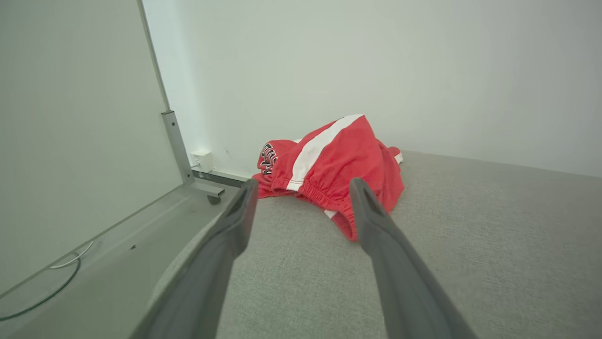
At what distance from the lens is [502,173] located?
1.314 ft

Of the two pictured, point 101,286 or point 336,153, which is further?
point 101,286

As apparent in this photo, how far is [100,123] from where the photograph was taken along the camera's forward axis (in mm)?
664

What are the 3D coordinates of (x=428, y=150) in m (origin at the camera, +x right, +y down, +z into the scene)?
(0.373, -0.086, 0.676)

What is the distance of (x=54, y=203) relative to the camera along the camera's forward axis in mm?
580

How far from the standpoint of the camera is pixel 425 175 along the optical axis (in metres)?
0.401

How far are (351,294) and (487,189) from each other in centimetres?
28.7

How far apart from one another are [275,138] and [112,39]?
58.6cm

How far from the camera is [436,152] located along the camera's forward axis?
2.193ft

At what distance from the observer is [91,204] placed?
667 mm

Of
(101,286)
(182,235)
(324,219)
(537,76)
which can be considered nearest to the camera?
(324,219)

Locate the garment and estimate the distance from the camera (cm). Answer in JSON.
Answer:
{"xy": [329, 165], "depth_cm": 33.7}

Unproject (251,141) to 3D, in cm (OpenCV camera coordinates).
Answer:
(-20.9, -15.6, 93.3)

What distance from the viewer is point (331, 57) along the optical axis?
678 mm

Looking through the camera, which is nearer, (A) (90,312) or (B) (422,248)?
(B) (422,248)

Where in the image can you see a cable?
(55, 293)

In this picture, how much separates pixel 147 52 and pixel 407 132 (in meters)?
0.900

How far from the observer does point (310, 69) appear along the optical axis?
719mm

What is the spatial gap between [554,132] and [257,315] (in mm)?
780
